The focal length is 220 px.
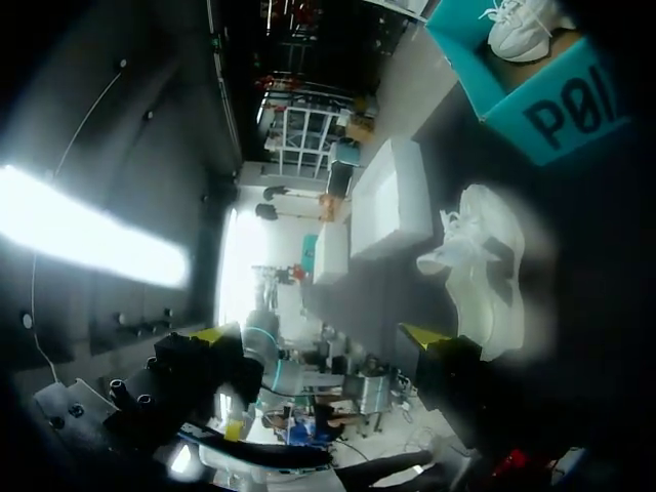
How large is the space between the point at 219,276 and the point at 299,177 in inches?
114.84

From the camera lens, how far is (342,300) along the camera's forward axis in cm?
123.1

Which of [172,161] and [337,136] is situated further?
[337,136]

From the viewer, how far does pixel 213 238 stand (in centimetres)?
442.8

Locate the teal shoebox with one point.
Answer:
(543, 103)

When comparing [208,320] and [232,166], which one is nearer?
[208,320]

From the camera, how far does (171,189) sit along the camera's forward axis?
2.852 meters

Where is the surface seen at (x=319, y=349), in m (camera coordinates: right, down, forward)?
(-0.038, 1.708, 3.353)

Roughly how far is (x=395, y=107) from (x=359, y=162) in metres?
1.370

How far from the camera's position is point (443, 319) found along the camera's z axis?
40.4cm

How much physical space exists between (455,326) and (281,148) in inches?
165.46

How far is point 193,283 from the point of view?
4.141 metres

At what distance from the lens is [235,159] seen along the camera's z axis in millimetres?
4571

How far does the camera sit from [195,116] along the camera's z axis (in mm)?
2730

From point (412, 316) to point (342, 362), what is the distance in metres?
2.109

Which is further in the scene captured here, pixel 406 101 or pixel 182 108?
pixel 182 108

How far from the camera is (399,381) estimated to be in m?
1.616

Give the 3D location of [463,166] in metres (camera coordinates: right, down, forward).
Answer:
(0.304, -0.172, 0.367)
